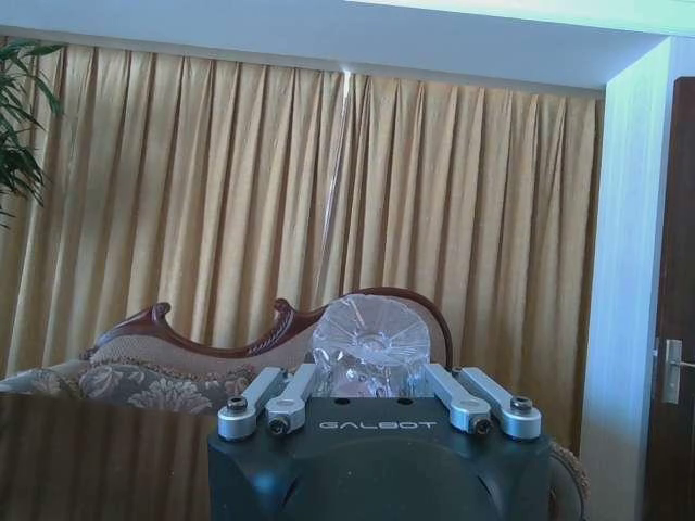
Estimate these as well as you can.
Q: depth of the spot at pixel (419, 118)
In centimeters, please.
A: Approximately 262.2 centimeters
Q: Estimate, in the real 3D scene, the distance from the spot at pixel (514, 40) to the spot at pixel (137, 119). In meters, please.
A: Approximately 2.149 meters
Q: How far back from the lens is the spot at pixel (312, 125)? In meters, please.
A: Approximately 2.572 meters
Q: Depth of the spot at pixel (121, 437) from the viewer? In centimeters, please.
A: Approximately 67.2 centimeters
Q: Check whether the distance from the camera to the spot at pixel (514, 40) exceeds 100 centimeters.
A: Yes
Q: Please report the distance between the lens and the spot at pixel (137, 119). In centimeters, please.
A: Approximately 257.8 centimeters
